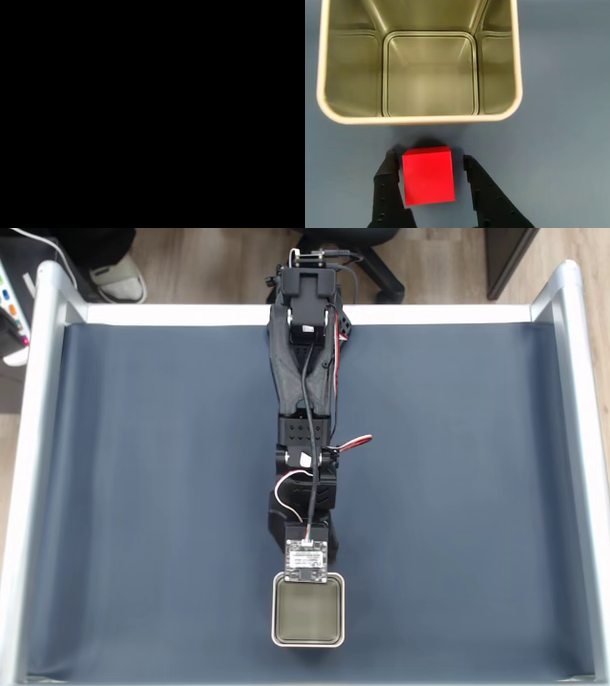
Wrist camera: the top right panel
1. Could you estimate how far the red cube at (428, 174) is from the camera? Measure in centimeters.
12.8 cm.
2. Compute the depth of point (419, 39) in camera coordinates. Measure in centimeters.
It's 16.4 cm away.
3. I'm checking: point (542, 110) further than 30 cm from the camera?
no
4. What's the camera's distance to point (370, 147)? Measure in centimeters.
That's 16.0 cm.
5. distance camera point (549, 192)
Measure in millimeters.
It's 165 mm away.
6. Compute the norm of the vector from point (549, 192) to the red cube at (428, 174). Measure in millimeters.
Just about 103 mm.
